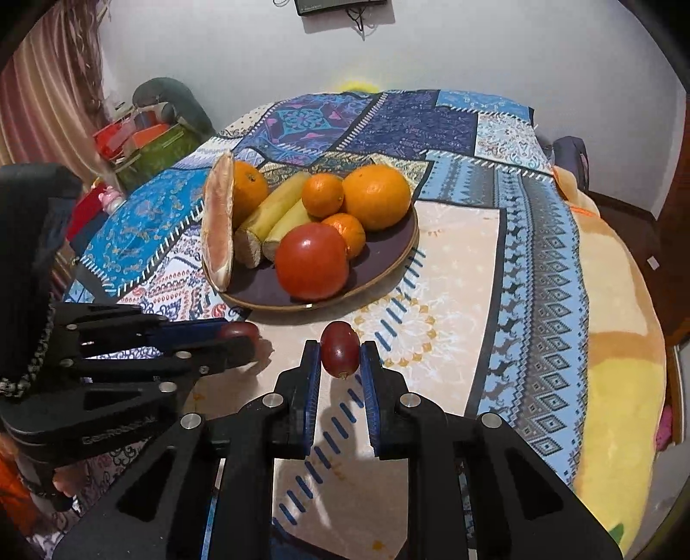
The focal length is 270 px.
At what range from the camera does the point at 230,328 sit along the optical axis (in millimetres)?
151

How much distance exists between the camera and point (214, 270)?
0.181 metres

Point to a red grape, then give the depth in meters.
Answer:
(237,331), 0.151 meters

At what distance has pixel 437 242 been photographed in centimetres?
20.6

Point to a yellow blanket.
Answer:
(617, 336)

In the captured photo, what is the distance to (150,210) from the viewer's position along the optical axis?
1.017ft

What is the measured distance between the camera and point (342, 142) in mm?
389

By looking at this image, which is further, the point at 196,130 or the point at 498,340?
the point at 196,130

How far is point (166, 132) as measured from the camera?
1093mm

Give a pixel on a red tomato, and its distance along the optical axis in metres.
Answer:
(312,261), 0.151 metres

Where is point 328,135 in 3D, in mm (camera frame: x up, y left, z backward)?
(257, 15, -408)

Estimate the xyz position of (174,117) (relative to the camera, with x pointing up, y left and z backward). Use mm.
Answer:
(974, 948, -1105)

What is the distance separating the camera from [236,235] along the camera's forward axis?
0.682 feet

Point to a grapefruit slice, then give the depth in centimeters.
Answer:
(218, 224), 18.5 centimeters

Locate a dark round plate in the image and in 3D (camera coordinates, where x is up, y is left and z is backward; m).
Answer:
(388, 254), at (0.023, -0.038, -0.195)

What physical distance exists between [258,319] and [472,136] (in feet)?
1.296

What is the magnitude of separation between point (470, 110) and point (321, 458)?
1.745 feet

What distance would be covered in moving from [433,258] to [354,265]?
62 mm

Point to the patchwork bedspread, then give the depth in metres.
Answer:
[496,267], 0.181 metres

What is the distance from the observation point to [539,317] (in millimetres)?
148

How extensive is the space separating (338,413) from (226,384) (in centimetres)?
7.7

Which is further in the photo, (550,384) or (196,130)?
(196,130)

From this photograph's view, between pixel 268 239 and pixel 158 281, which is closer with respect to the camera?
pixel 268 239
